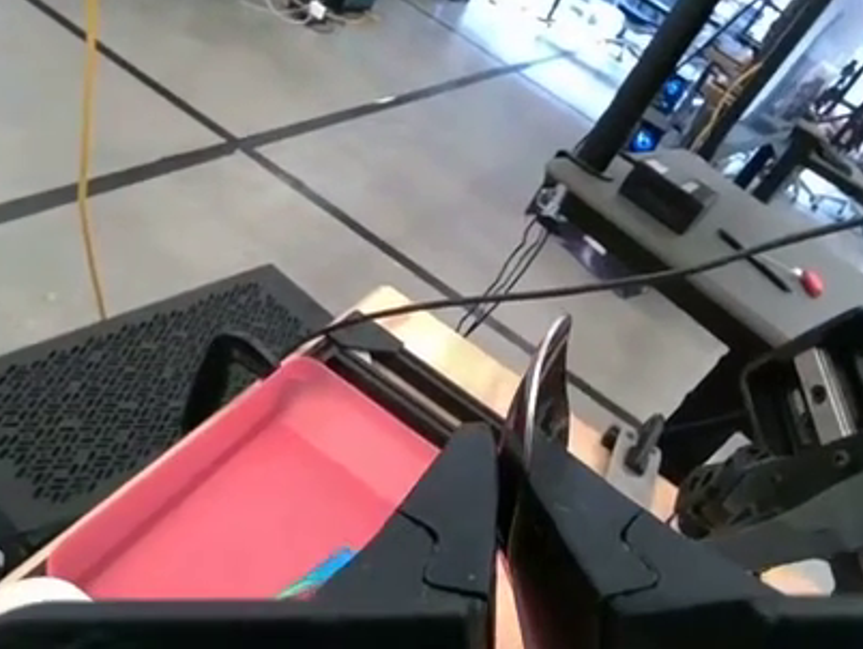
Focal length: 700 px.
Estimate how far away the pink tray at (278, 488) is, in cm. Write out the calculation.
Actual size: about 12.2 cm
Opposite edges: (187, 439), (295, 580)
Size in pixels = sqrt((295 - 187)^2 + (580 - 439)^2) = 178 px
Depth = focal length * actual size / size in pixels = 700 * 12.2 / 178 = 48.0 cm
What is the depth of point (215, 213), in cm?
228.2
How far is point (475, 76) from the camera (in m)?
4.743
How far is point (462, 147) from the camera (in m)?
3.710
